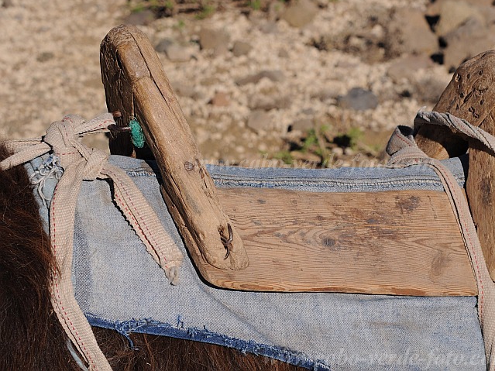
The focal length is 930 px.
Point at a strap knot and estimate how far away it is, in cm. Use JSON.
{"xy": [74, 146], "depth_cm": 109.4}
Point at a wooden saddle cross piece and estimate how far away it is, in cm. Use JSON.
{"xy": [314, 218], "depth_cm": 109.4}
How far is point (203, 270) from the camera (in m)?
1.051
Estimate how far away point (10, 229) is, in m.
1.061
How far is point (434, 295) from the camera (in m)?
1.071
